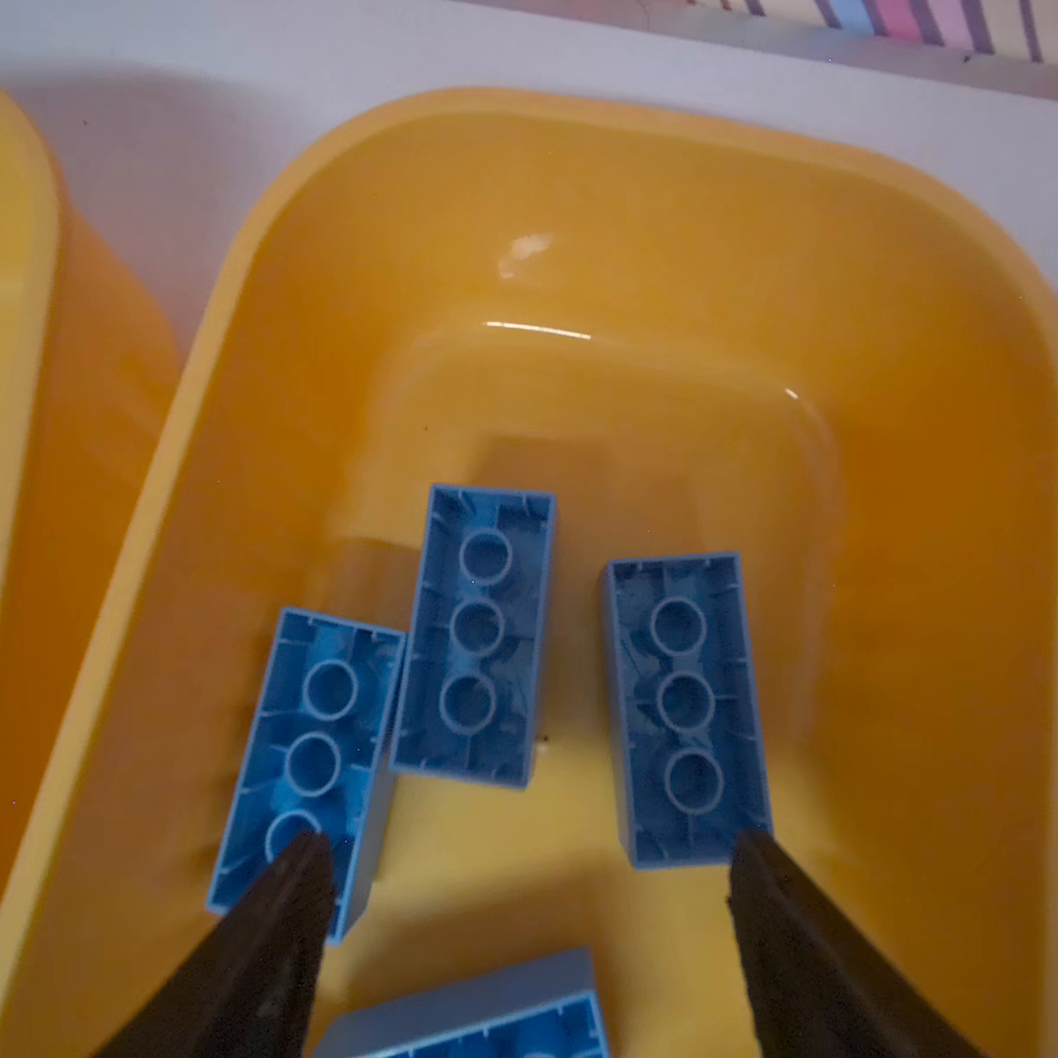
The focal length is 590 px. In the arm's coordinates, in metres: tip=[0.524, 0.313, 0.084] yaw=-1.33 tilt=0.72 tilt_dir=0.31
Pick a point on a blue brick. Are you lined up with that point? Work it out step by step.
Blue brick: at (675, 622)
Spot straight below the gripper: (532, 793)
Error right in the image: about 0.035 m
Error up in the image: about 0.039 m
Image right, in the arm's axes = (cos(yaw), sin(yaw)) = (cos(-1.33), sin(-1.33)) = (0.238, -0.971)
Image up, in the arm's axes = (-sin(yaw), cos(yaw)) = (0.971, 0.238)
Move = error right * image right + error up * image up = 0.035 * (0.238, -0.971) + 0.039 * (0.971, 0.238) = (0.046, -0.025) m
Goal = tip + move = (0.524, 0.313) + (0.046, -0.025) = (0.570, 0.288) m
Length of the move = sqrt(0.046^2 + (-0.025)^2) = 0.052 m
Lined up (within 0.02 m)? 0.052 >= 0.02, so no
